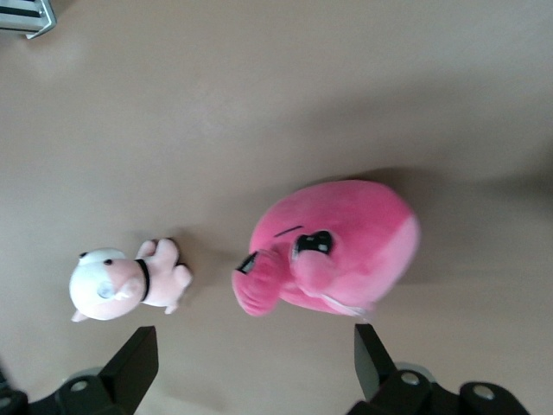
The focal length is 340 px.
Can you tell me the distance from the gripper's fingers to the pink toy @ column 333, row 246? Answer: 11.8cm
